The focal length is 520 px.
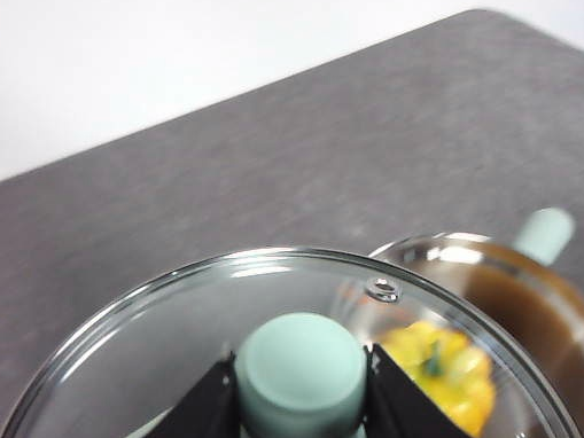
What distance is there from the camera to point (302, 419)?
0.307 feet

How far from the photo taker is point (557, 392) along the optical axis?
147mm

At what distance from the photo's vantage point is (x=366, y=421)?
10.0 centimetres

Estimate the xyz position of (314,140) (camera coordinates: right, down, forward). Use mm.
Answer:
(28, -96, 637)

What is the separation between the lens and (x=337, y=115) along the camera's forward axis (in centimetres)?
67.6

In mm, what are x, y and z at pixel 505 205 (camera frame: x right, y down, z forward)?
(233, -14, 567)

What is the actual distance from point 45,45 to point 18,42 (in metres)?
0.024

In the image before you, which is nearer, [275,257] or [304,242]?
[275,257]

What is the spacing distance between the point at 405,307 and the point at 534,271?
0.187 m

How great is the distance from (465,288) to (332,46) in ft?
1.711

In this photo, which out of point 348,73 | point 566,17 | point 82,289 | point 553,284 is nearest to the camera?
point 553,284

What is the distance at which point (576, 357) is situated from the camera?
0.950 feet

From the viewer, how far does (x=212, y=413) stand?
0.290 ft

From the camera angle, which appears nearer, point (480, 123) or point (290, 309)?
point (290, 309)

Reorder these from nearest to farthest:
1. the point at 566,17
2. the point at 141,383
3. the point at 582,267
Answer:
the point at 141,383
the point at 582,267
the point at 566,17

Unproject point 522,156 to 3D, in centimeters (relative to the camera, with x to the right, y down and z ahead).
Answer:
(27.8, -7.5, 62.9)

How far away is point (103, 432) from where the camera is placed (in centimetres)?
14.9

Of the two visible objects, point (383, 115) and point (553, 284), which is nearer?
point (553, 284)

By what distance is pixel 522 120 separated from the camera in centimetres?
68.0

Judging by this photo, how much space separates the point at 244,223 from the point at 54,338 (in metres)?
0.204

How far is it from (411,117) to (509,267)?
38.9 centimetres

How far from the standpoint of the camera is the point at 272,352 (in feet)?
0.339
